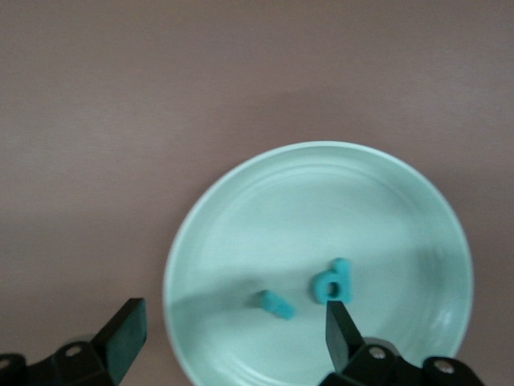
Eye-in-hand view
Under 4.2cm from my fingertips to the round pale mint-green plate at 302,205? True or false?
false
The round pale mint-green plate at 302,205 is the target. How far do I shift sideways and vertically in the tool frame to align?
right 4.1cm, up 4.6cm
